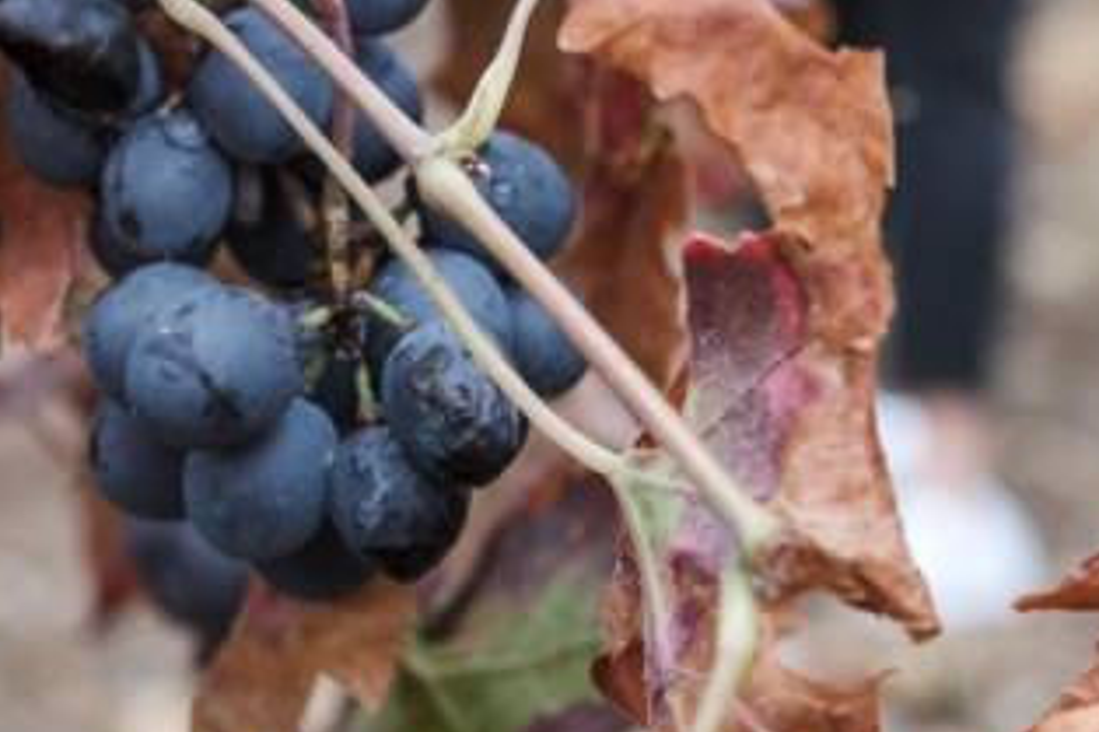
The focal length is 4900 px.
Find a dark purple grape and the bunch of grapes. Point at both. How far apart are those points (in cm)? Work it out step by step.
Dark purple grape: pixel (215, 369), depth ≈ 47.6 cm
Bunch of grapes: pixel (176, 134), depth ≈ 49.8 cm
Offset in the image plane ≈ 2.3 cm
Depth offset = 49.8 − 47.6 = 2.2 cm
Total distance = √(offset in the image plane² + depth offset²) = √(2.3² + 2.2²) = 3.2 cm
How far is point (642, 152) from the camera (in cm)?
57.0
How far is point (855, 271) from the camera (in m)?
0.46
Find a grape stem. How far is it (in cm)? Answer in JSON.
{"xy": [407, 138], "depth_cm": 46.0}
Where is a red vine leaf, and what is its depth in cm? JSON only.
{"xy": [778, 274], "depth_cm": 45.7}
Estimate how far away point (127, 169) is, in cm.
49.8
